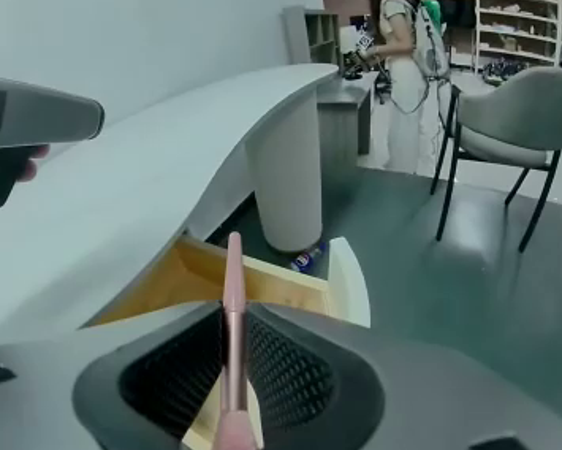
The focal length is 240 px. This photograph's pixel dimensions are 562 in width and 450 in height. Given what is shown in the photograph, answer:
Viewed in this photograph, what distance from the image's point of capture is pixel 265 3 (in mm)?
1015

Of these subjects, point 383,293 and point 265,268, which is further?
point 383,293

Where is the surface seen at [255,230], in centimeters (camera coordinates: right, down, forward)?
(-13.0, 3.1, 124.5)

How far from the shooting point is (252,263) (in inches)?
12.52

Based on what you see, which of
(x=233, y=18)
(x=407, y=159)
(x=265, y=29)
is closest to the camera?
(x=233, y=18)

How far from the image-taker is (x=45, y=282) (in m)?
0.165

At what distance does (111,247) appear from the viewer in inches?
7.68

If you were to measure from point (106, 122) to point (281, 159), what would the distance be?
583 millimetres

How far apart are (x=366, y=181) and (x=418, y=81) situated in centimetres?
65.7

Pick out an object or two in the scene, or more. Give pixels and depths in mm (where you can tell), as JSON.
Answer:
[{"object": "slim pink stick", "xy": [233, 362]}, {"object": "open wooden drawer", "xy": [149, 298], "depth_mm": 359}]

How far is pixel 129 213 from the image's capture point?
0.759 ft

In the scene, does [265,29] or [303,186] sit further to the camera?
[265,29]

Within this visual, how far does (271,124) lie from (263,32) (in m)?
0.852

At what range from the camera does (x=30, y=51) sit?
0.308m

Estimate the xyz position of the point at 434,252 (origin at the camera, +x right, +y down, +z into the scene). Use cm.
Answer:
(67.8, 13.7, 101.5)

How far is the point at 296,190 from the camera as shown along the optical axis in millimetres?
874

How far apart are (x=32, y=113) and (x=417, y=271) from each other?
115.6 cm

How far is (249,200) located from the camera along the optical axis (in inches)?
53.09
